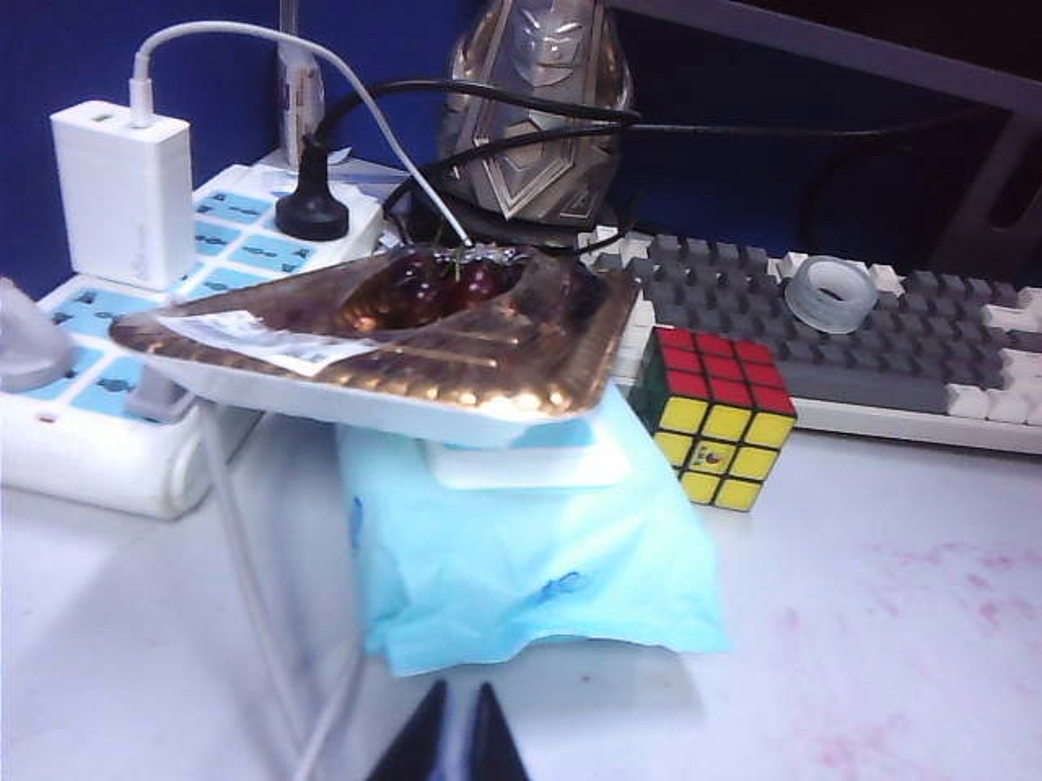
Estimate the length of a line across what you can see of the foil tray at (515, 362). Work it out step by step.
Actual size ≈ 14.4 cm
Opposite edges: (111, 332), (612, 351)
Size in pixels = √((612 - 111)² + (351 - 332)²) = 501 px
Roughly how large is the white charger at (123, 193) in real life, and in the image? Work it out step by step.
Actual size ≈ 7.3 cm
Opposite edges: (119, 106), (128, 282)
Size in pixels = √((128 - 119)² + (282 - 106)²) = 176 px
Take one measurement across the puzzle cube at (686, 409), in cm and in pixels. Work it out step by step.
Actual size ≈ 7.2 cm
Opposite edges: (633, 391), (784, 442)
Size in pixels = √((784 - 633)² + (442 - 391)²) = 159 px
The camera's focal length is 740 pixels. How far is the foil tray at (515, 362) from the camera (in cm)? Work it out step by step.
Depth = focal length × actual size / size in pixels = 740 × 14.4 / 501 = 21.3 cm
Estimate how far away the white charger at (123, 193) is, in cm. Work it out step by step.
Depth = focal length × actual size / size in pixels = 740 × 7.3 / 176 = 30.7 cm
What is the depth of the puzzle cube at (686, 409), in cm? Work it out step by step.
Depth = focal length × actual size / size in pixels = 740 × 7.2 / 159 = 33.5 cm
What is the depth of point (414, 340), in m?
0.229
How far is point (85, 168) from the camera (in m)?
0.302
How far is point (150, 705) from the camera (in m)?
0.219
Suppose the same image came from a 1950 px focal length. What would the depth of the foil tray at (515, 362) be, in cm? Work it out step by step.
Depth = focal length × actual size / size in pixels = 1950 × 14.4 / 501 = 56.0 cm
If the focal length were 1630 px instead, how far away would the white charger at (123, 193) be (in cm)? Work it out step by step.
Depth = focal length × actual size / size in pixels = 1630 × 7.3 / 176 = 67.6 cm
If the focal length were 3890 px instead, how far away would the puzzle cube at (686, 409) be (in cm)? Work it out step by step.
Depth = focal length × actual size / size in pixels = 3890 × 7.2 / 159 = 176.2 cm
